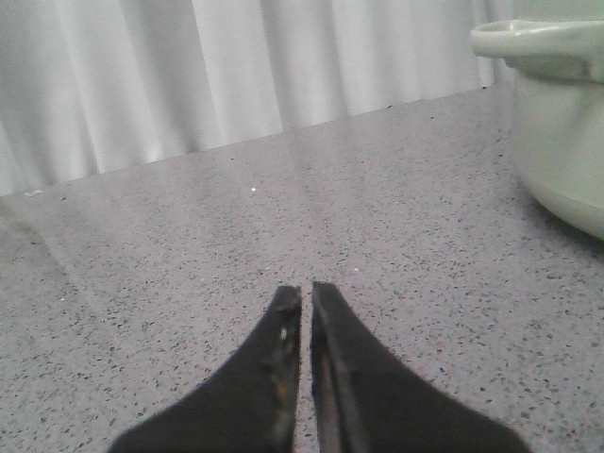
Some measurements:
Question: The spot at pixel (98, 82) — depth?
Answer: About 63.8 cm.

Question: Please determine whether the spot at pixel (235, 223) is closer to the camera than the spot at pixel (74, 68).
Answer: Yep.

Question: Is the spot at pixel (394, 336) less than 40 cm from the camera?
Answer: Yep.

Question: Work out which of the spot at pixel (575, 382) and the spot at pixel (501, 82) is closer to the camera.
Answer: The spot at pixel (575, 382).

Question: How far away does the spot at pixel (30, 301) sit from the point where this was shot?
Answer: About 36.0 cm.

